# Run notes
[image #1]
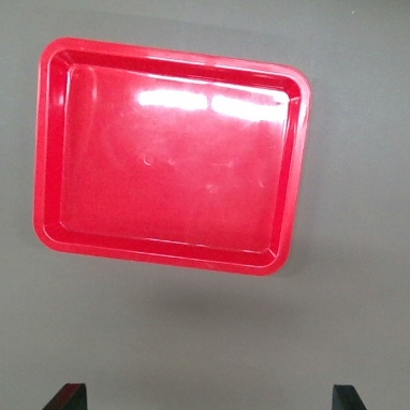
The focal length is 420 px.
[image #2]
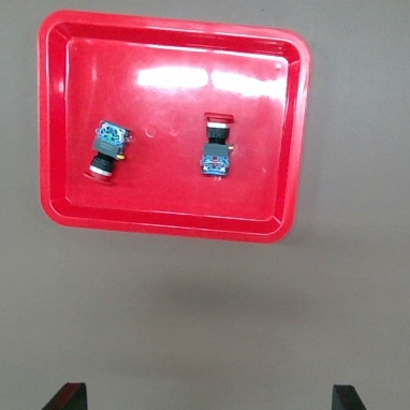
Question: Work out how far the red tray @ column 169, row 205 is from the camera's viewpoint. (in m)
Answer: 0.570 m

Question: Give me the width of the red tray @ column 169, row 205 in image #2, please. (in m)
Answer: 0.330 m

